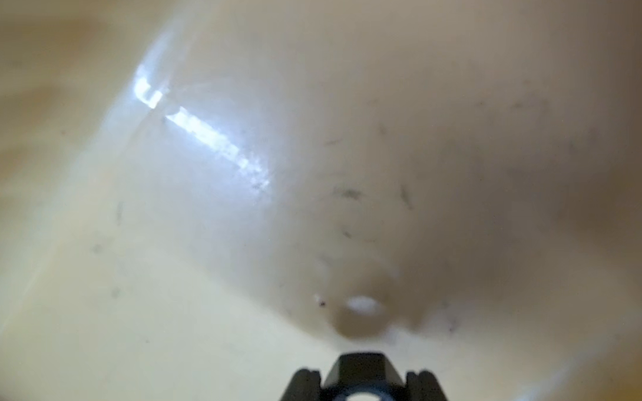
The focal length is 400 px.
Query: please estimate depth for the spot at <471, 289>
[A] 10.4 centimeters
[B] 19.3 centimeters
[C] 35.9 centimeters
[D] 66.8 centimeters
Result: [A]
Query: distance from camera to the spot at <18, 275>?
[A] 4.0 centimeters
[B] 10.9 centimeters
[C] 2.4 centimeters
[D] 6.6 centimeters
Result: [B]
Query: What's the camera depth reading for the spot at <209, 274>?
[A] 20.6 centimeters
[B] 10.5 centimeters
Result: [B]
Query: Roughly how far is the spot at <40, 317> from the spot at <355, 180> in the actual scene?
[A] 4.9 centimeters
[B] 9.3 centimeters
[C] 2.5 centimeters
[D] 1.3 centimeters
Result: [B]
